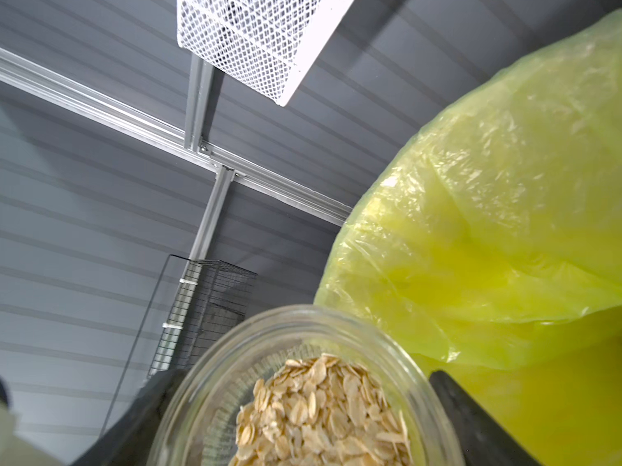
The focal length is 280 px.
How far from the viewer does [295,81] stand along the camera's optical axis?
24.2cm

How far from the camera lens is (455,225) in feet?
0.56

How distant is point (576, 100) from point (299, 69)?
183mm

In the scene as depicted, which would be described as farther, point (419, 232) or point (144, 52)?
point (144, 52)

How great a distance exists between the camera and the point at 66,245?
52.6 cm

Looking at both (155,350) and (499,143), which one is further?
(155,350)

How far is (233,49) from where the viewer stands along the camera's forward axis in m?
0.23

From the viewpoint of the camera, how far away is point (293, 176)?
2.262 feet

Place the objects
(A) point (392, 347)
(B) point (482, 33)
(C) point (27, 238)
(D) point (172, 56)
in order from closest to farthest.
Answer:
(A) point (392, 347) < (B) point (482, 33) < (D) point (172, 56) < (C) point (27, 238)

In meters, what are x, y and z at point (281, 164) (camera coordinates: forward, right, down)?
(0.648, -0.069, -0.152)

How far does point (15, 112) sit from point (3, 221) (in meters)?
0.20

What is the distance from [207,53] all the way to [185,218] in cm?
44.5

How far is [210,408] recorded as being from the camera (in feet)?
0.28

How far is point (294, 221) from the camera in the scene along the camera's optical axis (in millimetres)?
743

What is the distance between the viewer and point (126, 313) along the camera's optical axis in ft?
1.80

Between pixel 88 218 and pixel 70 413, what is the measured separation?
331 mm

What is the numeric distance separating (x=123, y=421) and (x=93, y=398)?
60.5cm

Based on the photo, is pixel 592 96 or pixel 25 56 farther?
pixel 25 56

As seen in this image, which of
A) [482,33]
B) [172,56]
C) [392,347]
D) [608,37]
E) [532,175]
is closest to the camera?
[392,347]

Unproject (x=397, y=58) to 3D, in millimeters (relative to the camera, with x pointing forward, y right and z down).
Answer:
(344, 108, -204)

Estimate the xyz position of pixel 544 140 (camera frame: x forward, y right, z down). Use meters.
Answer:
(0.135, 0.114, -0.042)

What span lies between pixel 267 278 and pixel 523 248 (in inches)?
22.92

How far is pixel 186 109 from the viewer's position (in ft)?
1.63
